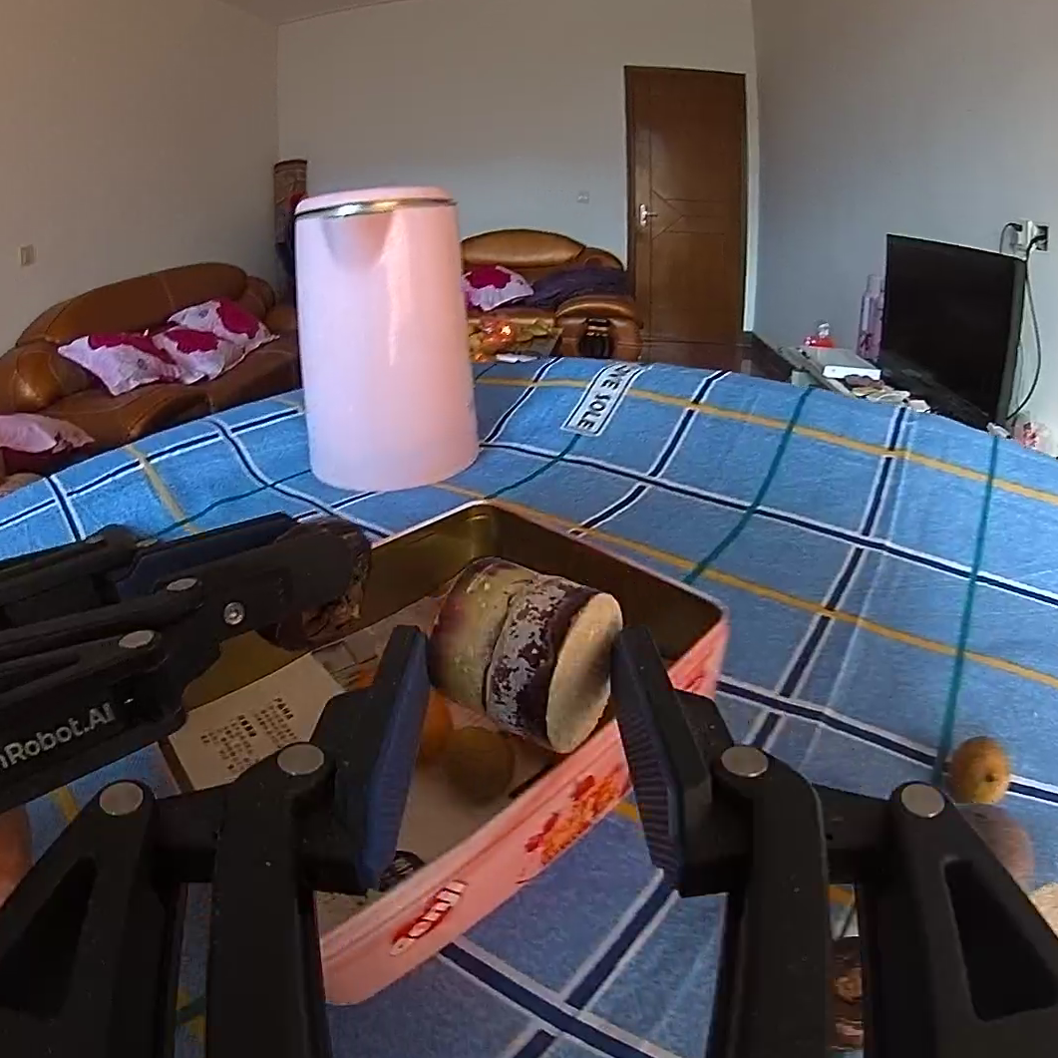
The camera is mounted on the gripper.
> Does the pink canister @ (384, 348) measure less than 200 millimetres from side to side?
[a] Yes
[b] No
[a] Yes
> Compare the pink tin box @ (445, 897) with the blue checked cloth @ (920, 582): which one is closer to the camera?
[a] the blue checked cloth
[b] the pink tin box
[b] the pink tin box
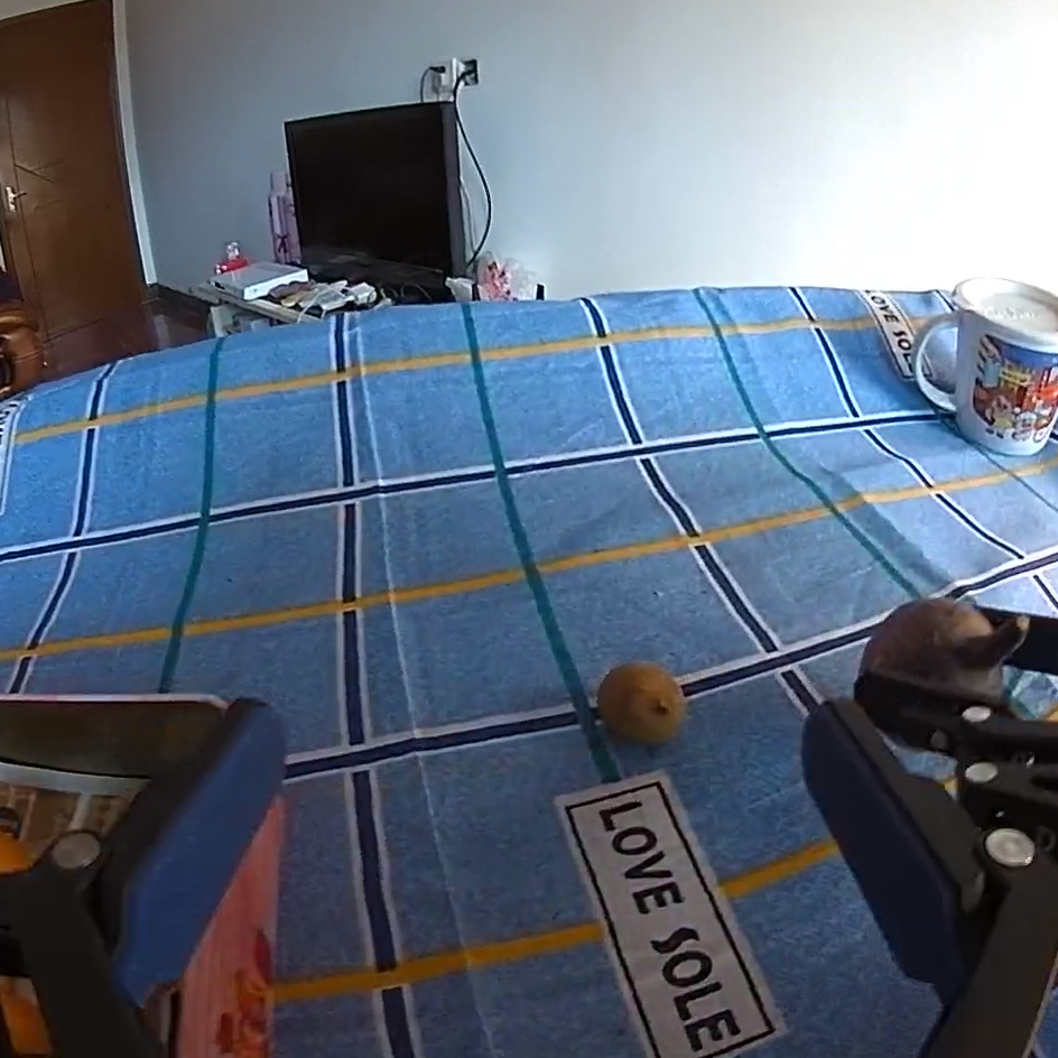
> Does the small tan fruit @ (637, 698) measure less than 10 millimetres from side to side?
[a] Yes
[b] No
[b] No
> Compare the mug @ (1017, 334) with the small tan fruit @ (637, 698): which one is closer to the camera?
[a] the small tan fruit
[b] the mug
[a] the small tan fruit
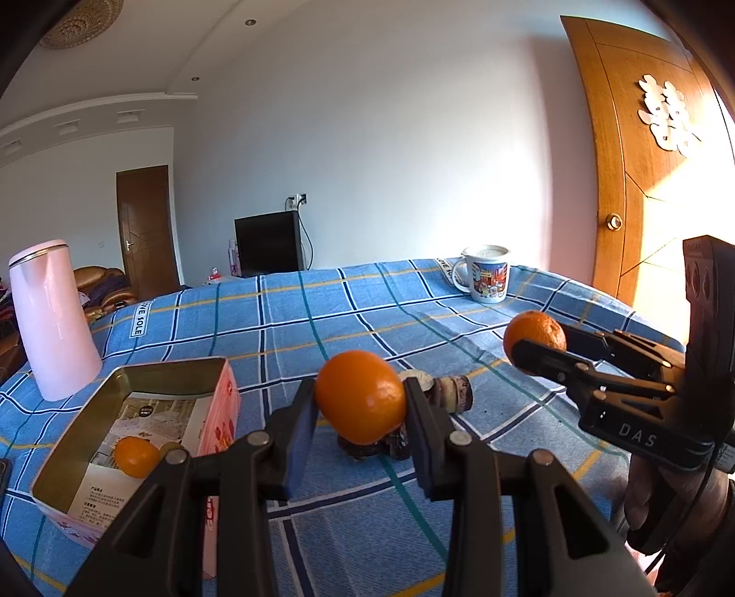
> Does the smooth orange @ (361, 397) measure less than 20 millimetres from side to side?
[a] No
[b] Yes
[a] No
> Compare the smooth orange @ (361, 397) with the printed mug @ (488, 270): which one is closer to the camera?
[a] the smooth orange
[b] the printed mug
[a] the smooth orange
